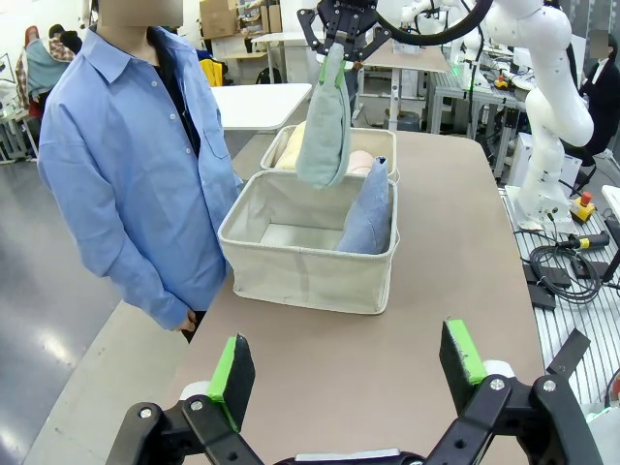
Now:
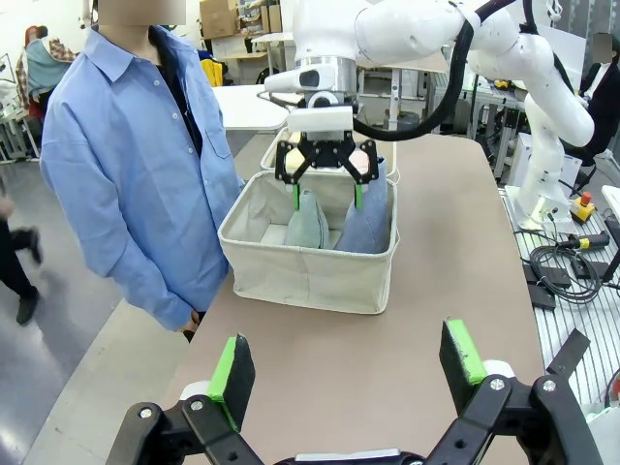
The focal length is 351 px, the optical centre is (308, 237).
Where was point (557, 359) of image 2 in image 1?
[557, 359]
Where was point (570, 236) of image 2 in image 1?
[570, 236]
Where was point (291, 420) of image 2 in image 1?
[290, 421]
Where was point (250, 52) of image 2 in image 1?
[250, 52]
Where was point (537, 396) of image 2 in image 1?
on the gripper
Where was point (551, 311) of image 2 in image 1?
[551, 311]
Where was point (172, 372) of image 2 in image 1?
[172, 372]
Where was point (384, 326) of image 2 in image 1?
[384, 327]
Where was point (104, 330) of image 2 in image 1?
[104, 330]
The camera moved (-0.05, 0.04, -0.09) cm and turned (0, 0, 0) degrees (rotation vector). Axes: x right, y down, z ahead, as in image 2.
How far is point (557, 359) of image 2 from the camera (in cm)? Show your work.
Match in image 1: (557, 359)
Lens distortion: too large to triangulate
Depth by eye ≈ 59.7 cm
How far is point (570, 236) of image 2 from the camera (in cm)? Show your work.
Match in image 1: (570, 236)
Lens distortion: too large to triangulate
Depth by eye ≈ 85.8 cm
